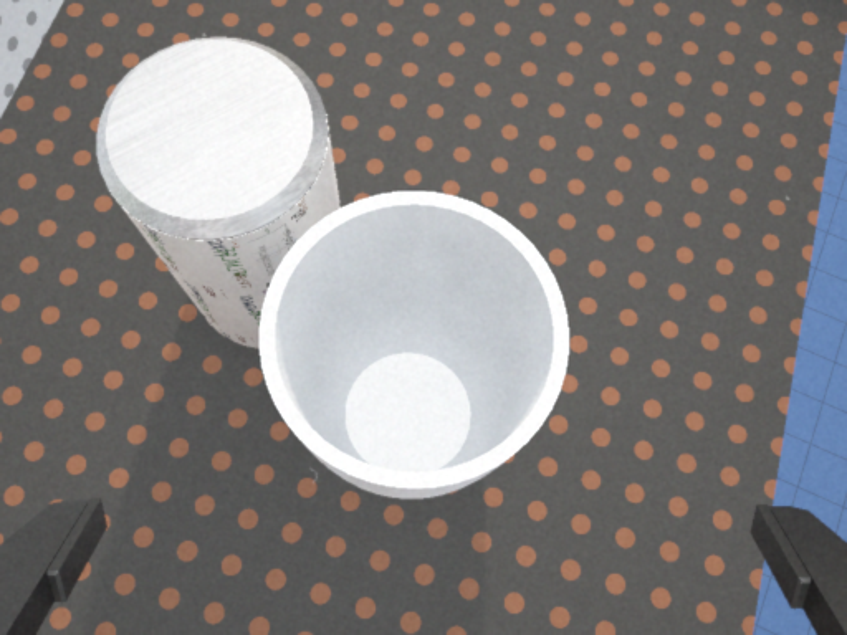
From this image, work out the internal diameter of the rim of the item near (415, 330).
7.5 cm.
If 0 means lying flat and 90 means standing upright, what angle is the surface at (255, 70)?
0°.
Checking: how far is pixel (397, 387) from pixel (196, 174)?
13.7 cm.
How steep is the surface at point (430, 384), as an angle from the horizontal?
0°.
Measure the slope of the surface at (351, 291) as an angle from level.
86°.
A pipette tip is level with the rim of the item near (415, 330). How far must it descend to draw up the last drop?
11.7 cm.
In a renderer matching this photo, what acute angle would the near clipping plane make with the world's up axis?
72°.
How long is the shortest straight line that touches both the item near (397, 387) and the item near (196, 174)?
0.9 cm.
